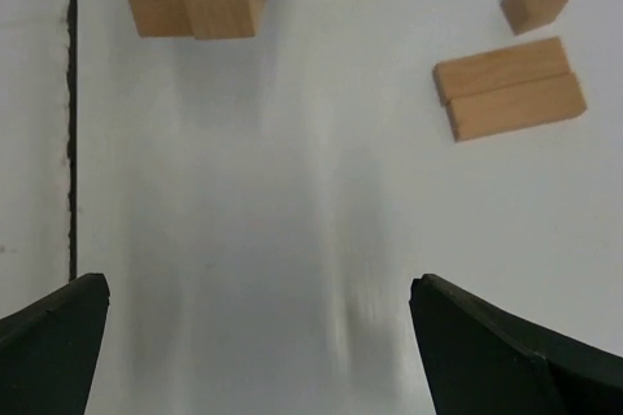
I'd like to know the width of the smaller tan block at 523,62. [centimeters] 2.4
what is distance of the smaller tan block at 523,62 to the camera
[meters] 0.303
